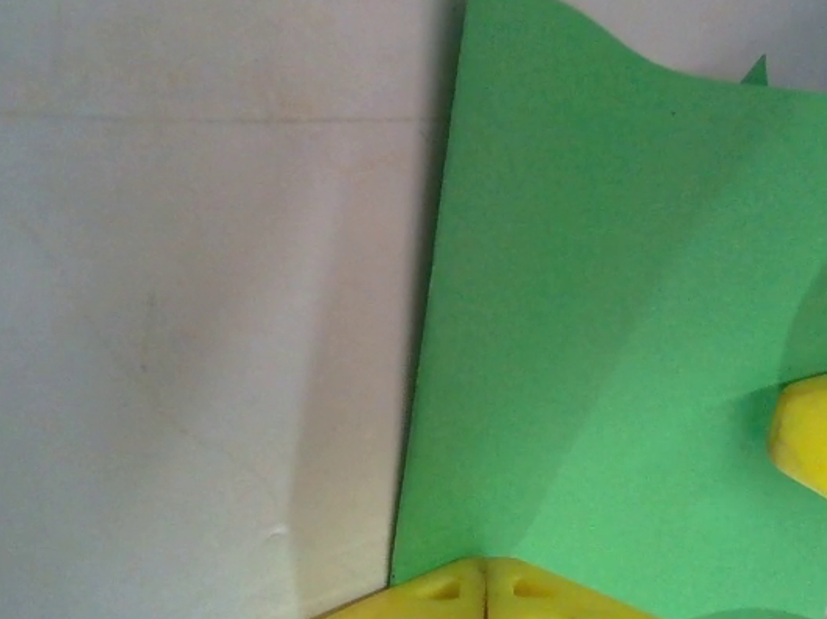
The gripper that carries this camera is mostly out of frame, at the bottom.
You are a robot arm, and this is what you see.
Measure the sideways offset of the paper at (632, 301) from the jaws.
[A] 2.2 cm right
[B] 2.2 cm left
[A] 2.2 cm right
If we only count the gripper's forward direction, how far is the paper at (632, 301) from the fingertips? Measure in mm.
19 mm
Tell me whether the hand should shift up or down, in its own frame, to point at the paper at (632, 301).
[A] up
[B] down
[A] up
